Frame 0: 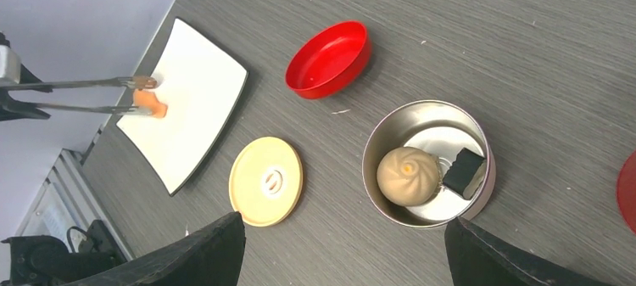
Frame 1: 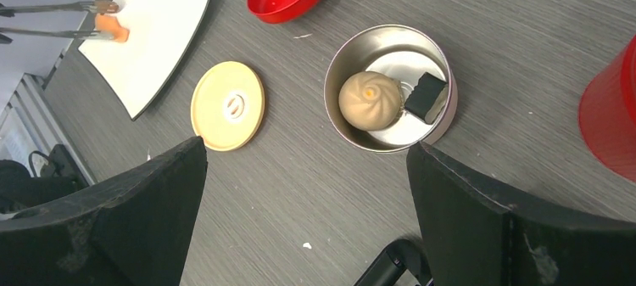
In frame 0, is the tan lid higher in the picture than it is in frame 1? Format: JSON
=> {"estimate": "no"}
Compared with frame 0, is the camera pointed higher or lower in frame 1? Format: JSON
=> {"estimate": "lower"}
